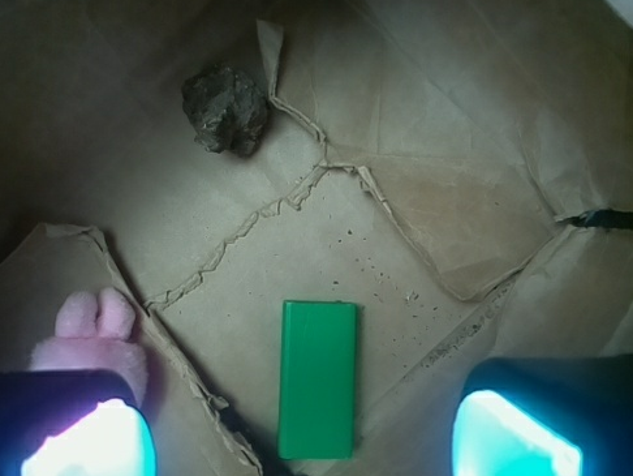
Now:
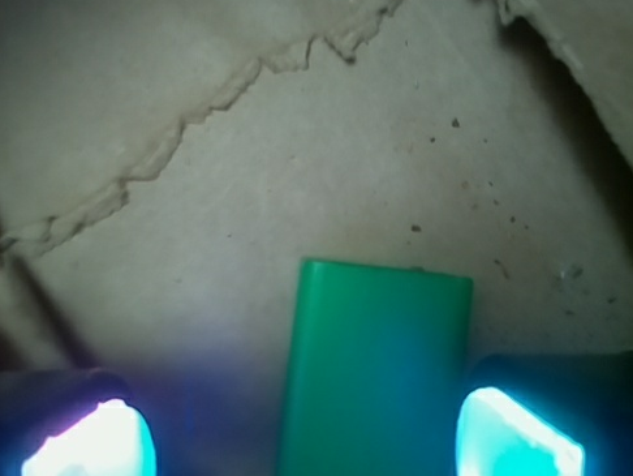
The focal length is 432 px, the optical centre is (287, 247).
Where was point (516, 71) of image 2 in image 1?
[375, 205]
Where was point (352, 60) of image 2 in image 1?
[299, 209]
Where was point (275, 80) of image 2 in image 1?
[265, 220]
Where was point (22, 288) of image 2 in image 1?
[158, 325]
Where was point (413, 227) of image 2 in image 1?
[334, 282]
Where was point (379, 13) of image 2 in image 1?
[309, 186]
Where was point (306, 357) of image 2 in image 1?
[287, 343]
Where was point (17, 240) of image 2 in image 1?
[153, 302]
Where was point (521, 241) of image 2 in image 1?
[386, 284]
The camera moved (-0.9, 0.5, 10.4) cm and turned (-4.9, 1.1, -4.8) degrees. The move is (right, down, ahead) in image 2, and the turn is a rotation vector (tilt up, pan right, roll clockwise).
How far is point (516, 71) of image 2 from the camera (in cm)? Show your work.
Same point in image 1: (375, 205)
Lens distortion: too large to triangulate
Depth by eye ≈ 8.5 cm
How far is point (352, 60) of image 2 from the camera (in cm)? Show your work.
Same point in image 1: (299, 209)
Lens distortion: small
Corrected for the turn = (299, 209) rotated by (4.9, -1.1, 4.8) degrees = (296, 172)
Parallax in y = 172 - 60 = 112 px
Pixels from centre = 172 - 247 = -75 px
Depth = (focal length * move down - pixels from centre * move ahead) / parallax = (432 * 0.5 - (-75) * 10.4) / 112 = (216 - (-780)) / 112 = 996 / 112 = 8.9 cm
